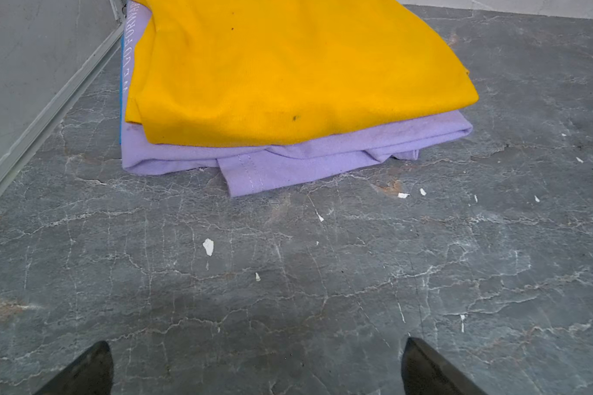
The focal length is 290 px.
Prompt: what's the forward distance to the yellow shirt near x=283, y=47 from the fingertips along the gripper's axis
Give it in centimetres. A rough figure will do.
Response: 13 centimetres

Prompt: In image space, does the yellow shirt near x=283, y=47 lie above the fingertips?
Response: yes

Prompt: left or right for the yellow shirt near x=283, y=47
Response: right

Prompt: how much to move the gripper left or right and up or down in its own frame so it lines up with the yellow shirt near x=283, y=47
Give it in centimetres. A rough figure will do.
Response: right by 2 centimetres and up by 8 centimetres

